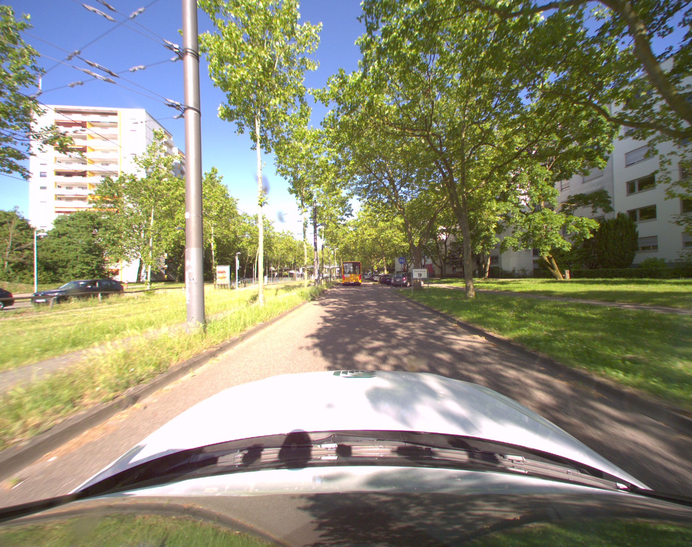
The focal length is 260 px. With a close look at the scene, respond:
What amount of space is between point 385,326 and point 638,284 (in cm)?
1606

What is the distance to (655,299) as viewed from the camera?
1000cm

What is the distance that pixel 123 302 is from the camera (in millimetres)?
14283

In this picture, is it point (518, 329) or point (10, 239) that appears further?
point (10, 239)

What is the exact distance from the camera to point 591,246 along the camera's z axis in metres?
27.0

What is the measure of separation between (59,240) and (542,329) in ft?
177

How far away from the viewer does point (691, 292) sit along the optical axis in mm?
10413

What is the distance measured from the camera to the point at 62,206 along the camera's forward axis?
57.5 m

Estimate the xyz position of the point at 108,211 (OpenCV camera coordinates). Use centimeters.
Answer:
(-4136, -1010, 4413)

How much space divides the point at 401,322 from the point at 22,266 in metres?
46.7

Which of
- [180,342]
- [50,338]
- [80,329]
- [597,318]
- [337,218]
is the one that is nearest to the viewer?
[180,342]

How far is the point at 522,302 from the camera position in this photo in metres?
10.5

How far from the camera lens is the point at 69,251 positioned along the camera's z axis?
3564 centimetres

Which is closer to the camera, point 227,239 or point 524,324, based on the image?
point 524,324

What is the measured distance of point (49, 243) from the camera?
35867mm

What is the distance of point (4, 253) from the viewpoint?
29615 mm

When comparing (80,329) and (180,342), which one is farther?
(80,329)

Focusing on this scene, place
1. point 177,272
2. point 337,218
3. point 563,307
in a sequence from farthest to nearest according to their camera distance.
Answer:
point 177,272, point 337,218, point 563,307

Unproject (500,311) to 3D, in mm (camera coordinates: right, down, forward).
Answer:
(4822, 1255, 8354)

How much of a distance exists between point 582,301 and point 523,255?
28.7 meters

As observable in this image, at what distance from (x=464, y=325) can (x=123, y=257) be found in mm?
48631

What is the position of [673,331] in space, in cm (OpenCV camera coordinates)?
(695, 127, 557)

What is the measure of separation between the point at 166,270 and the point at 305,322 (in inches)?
2588
